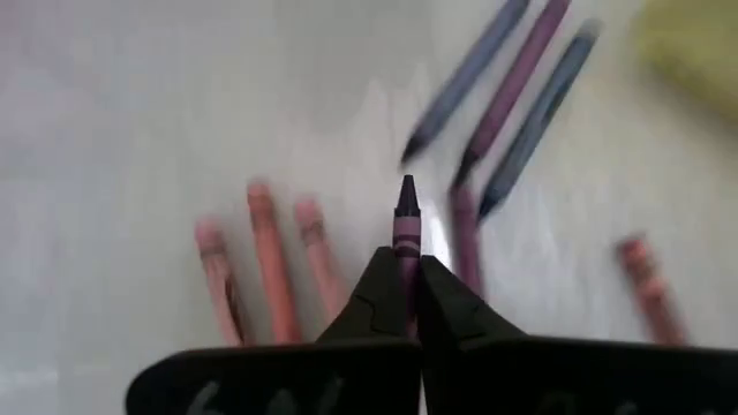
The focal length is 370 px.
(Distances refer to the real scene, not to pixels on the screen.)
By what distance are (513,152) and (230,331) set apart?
14.1 cm

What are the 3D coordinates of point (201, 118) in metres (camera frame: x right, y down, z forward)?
(-0.076, -0.041, 0.169)

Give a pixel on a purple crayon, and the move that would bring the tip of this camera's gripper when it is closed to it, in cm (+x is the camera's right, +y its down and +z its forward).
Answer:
(406, 219), offset (0.0, -1.5, -0.2)

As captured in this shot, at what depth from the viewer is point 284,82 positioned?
0.17 m

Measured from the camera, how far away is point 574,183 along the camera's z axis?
0.555 feet

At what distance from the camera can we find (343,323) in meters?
0.07

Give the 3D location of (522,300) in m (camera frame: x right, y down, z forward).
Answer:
(0.064, 0.039, 0.158)

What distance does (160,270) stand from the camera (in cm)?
15.5

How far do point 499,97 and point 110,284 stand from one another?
18.6cm

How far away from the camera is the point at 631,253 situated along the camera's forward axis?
0.529 ft

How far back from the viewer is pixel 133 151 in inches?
6.46

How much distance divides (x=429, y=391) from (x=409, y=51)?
5.94 inches

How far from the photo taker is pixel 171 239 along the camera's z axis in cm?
15.8

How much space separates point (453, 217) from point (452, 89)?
2.40 inches

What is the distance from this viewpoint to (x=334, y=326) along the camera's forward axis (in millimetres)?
64
